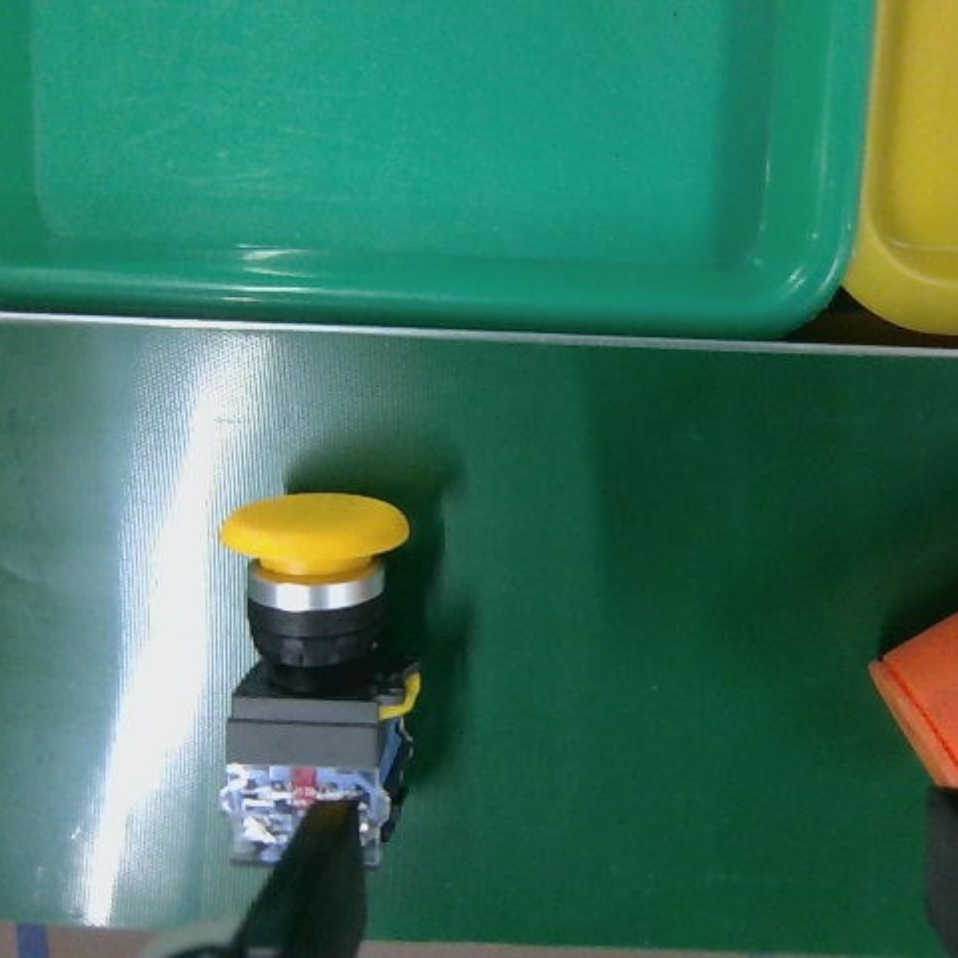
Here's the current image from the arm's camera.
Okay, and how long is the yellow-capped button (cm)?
about 3.9 centimetres
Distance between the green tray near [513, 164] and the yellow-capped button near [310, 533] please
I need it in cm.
about 12.8 centimetres
